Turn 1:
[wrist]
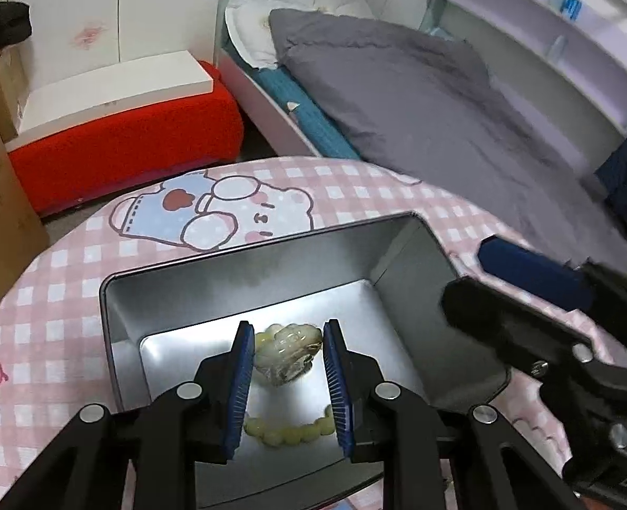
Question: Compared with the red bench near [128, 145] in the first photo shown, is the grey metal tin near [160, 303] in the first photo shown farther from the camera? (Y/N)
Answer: N.

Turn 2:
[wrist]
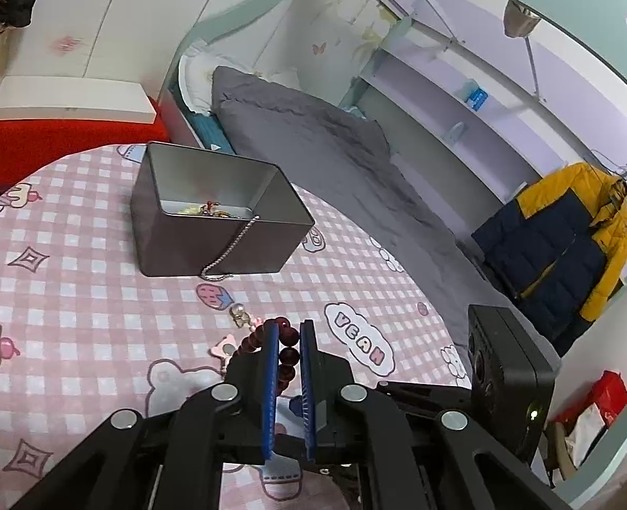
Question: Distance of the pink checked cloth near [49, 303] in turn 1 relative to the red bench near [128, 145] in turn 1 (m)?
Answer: ~0.869 m.

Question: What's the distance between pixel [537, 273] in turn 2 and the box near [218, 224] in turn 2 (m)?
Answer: ~1.427 m.

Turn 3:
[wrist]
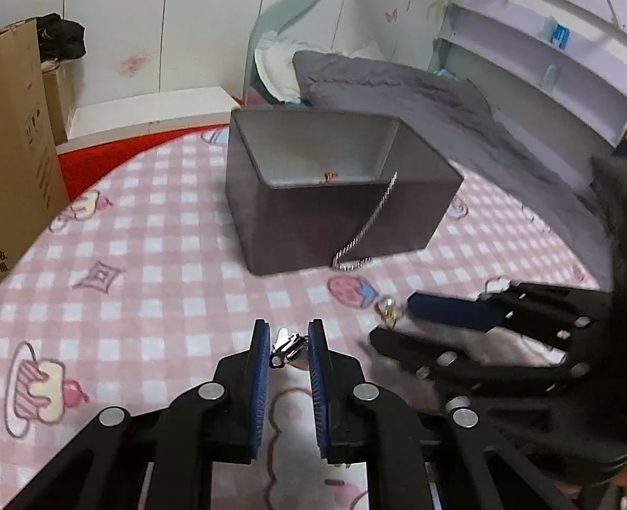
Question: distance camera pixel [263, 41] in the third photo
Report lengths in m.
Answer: ~1.129 m.

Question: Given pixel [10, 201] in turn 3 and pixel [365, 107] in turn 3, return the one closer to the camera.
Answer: Pixel [10, 201] in turn 3.

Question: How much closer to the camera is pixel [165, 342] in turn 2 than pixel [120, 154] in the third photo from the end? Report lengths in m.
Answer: 0.625 m.

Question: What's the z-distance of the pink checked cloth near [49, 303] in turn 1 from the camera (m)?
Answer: ~0.140 m.

